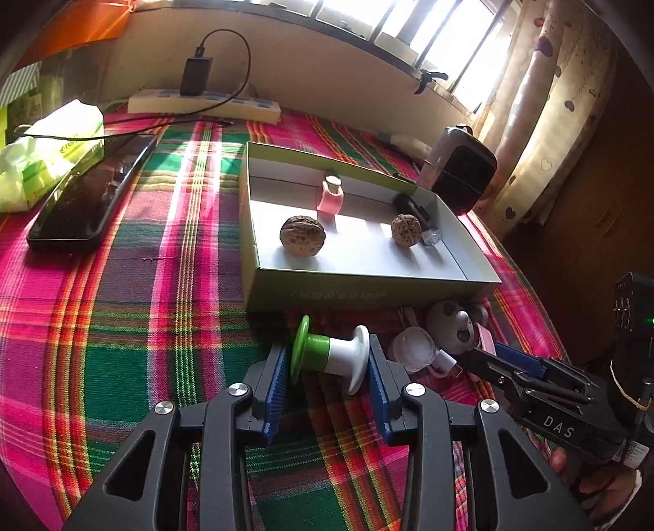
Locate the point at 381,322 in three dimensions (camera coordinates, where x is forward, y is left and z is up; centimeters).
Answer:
(16.4, -3.7, -3.0)

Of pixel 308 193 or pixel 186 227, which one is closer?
pixel 186 227

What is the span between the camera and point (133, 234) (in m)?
0.128

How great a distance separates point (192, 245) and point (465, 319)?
0.639 ft

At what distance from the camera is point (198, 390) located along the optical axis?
0.095 meters

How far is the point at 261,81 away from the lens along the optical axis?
0.375 meters

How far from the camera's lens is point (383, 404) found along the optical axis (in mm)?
71

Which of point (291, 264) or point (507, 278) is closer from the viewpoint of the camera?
point (291, 264)

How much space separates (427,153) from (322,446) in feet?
1.845

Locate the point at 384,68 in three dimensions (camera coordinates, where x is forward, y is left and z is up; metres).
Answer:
(0.405, -0.129, 0.466)

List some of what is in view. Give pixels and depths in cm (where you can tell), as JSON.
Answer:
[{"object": "open green box", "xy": [368, 292], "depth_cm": 14.5}, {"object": "tissue pack", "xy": [45, 151]}, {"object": "pink clip", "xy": [330, 196], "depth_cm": 20.5}, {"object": "black phone", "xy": [92, 192]}]

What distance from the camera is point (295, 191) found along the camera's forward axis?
22.2cm

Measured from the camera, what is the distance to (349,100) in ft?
1.504

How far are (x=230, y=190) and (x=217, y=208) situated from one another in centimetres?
2.9

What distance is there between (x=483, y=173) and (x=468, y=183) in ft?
0.107

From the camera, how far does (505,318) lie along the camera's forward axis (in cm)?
24.8

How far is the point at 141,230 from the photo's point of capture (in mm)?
132

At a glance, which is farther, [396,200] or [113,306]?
[396,200]
